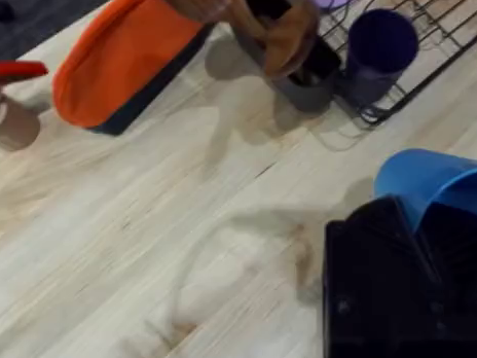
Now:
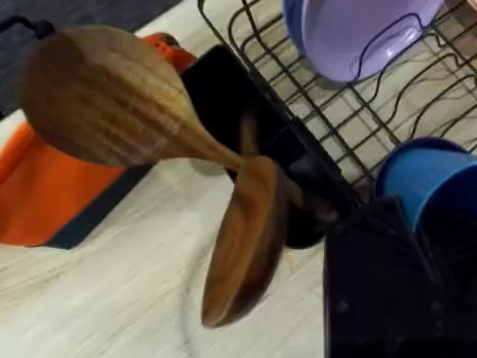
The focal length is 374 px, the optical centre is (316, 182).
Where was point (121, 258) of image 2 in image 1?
[157, 142]
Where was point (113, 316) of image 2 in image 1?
[155, 184]
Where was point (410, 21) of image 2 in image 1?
out of view
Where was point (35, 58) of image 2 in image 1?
out of view
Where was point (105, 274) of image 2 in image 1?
[145, 154]
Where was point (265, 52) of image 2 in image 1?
out of view
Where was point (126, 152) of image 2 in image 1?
[202, 13]
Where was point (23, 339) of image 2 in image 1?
[82, 206]
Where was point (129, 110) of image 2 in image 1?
out of view
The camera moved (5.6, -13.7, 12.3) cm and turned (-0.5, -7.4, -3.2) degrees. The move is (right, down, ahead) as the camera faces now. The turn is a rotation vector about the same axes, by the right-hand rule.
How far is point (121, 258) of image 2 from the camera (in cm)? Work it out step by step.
In image 1: (157, 142)
Lens distortion: small
Corrected for the turn = (157, 142) rotated by (0.5, 7.4, 3.2) degrees = (214, 133)
Disparity in y = 133 − 258 = -125 px
Pixels from centre = 133 − 182 = -49 px
Depth = (focal length × move down − pixels from centre × move ahead) / disparity = (374 × (-13.7) − (-49) × 12.3) / (-125) = (-5123.8 − (-602.7)) / (-125) = -4521.1 / (-125) = 36.2 cm
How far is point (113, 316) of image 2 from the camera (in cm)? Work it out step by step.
In image 1: (155, 184)
Lens distortion: small
Corrected for the turn = (155, 184) rotated by (0.5, 7.4, 3.2) degrees = (210, 173)
Disparity in y = 173 − 316 = -143 px
Pixels from centre = 173 − 182 = -9 px
Depth = (focal length × move down − pixels from centre × move ahead) / disparity = (374 × (-13.7) − (-9) × 12.3) / (-143) = (-5123.8 − (-110.7)) / (-143) = -5013.1 / (-143) = 35.1 cm
